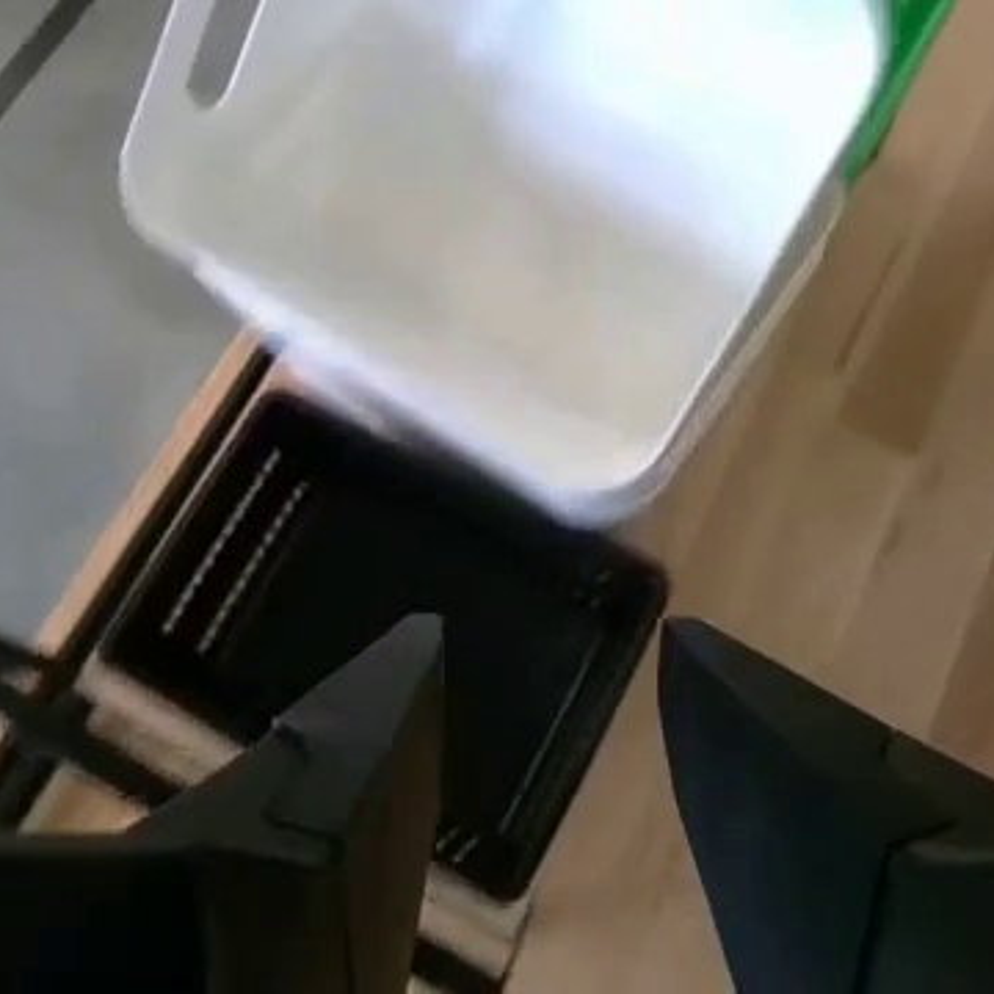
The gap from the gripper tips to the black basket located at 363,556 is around 26 centimeters.
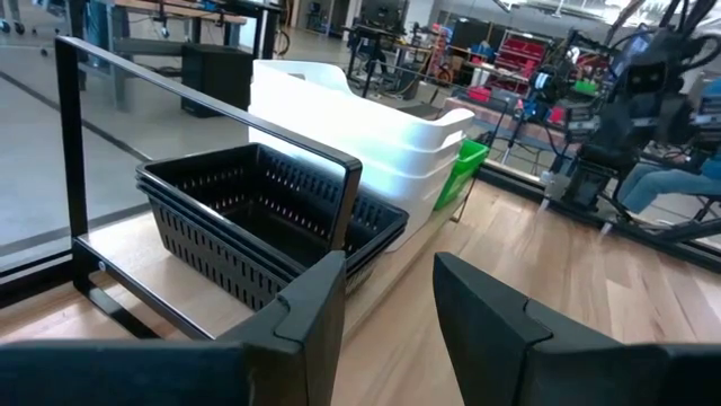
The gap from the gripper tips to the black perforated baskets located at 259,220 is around 23 centimeters.
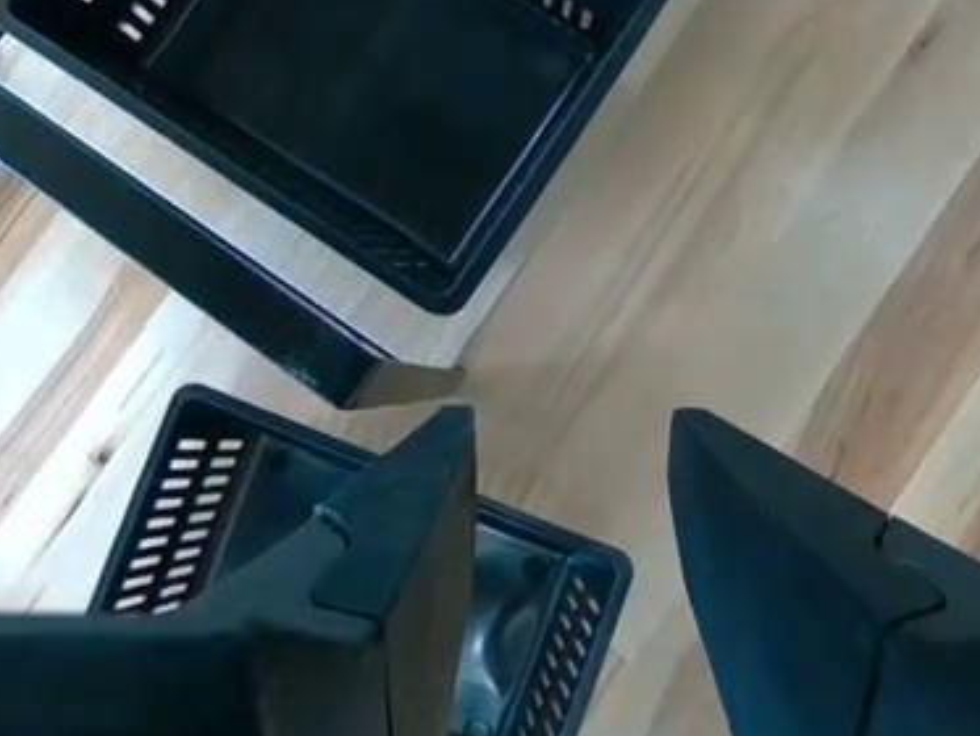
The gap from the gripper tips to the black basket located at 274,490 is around 24 centimeters.
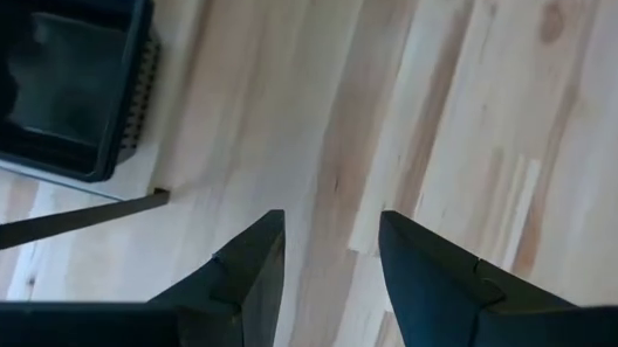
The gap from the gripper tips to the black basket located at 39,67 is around 28 centimeters.
